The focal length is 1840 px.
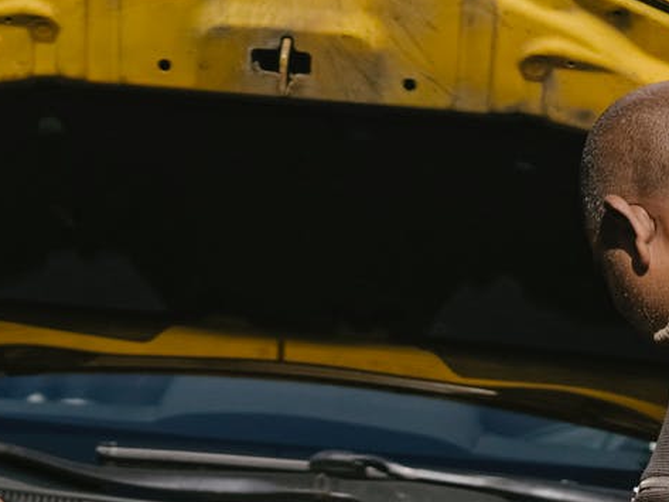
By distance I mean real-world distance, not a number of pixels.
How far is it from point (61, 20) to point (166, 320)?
49.5 inches

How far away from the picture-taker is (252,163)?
390 centimetres

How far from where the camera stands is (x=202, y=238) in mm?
4122

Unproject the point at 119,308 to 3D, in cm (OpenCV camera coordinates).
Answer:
(-50, 13, 426)

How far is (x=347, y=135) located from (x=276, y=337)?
0.61m

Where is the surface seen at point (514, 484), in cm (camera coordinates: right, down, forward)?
(36, 47, 369)

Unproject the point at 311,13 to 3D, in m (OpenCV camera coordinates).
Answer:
(-0.04, -0.39, 3.06)

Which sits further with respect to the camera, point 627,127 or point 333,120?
point 333,120

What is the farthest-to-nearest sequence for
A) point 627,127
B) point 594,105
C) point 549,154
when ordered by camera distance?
point 549,154, point 594,105, point 627,127

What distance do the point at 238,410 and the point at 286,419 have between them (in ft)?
0.38

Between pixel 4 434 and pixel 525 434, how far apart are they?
1.14 meters

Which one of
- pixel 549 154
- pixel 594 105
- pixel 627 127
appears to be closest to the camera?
pixel 627 127

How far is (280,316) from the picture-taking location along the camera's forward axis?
415 cm

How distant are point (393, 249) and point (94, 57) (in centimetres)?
113

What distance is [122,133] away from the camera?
3.85 metres

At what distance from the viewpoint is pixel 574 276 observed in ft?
13.1

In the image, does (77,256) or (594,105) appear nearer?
(594,105)

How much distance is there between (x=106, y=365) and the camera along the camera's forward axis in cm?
425

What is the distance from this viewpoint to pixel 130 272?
4.19 metres

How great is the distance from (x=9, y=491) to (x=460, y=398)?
1.05 meters

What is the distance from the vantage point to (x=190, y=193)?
13.2 ft

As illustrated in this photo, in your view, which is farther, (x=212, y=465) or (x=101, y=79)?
(x=212, y=465)

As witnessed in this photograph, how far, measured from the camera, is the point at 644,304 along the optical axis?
2.12m
